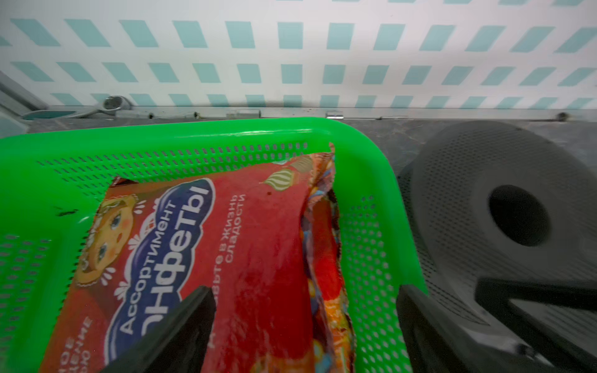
To get the tool pointing straight at the red candy bag at pixel (x=222, y=231), which way do I go and by how much in centimetres?
4.9 centimeters left, then 0.3 centimeters up.

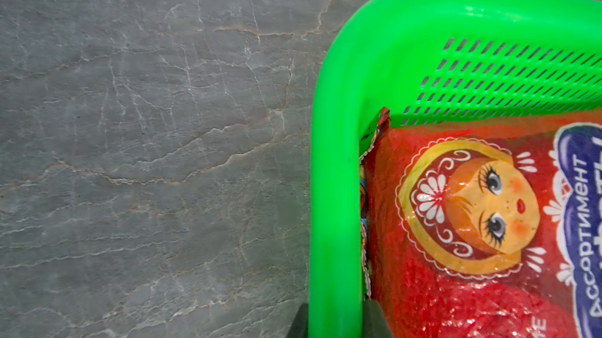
To get the tool pointing straight at the red bag at pixel (x=528, y=218), which way do I go and by how much in centimetres?
9.9 centimeters right, then 1.2 centimeters up.

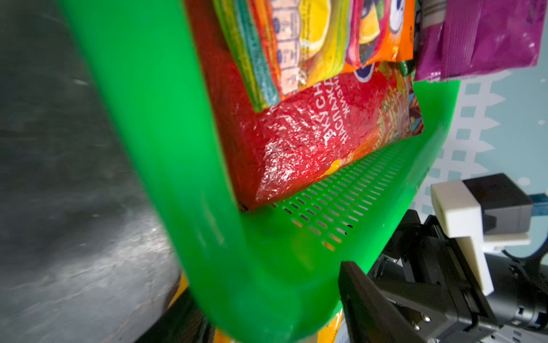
To get the tool pointing straight at the purple bag at pixel (x=488, y=36), which way do I go and by how much in centimetres?
14.5 centimeters right, then 10.3 centimeters up.

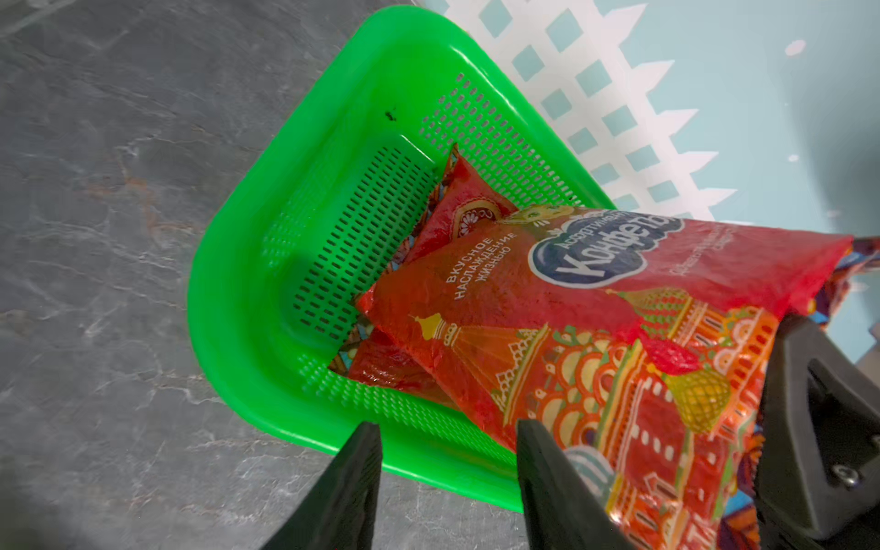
To get the tool pointing straight at the green basket at pixel (x=404, y=73), which way do I go and by how much in centimetres?
3.0 centimeters left, then 10.6 centimeters up.

